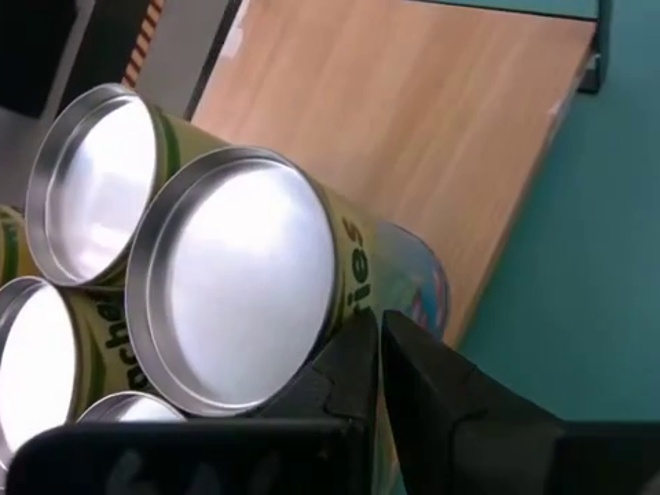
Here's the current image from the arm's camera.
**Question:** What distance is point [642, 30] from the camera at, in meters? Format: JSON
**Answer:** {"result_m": 0.204}

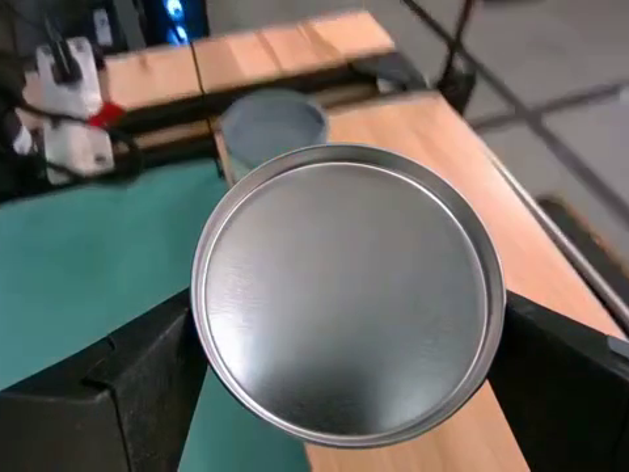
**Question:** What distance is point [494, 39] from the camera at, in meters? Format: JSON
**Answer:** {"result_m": 1.901}

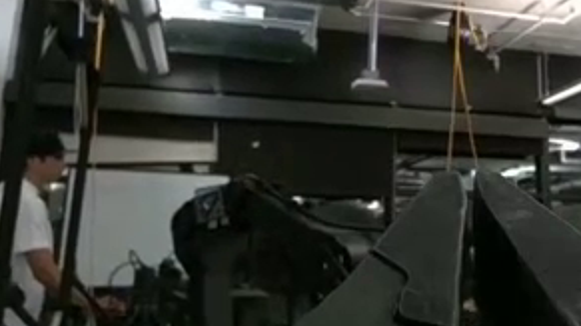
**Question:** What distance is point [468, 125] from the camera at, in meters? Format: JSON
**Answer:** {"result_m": 4.951}

